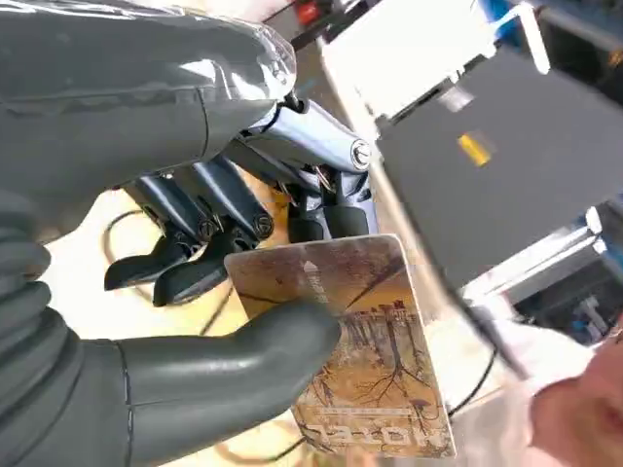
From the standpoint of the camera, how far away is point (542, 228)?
38.7 cm

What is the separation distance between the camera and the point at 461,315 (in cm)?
42.1

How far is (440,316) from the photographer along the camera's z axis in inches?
16.47

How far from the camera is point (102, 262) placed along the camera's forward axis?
395 mm

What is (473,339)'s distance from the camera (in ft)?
1.436

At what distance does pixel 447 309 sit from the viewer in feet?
1.368
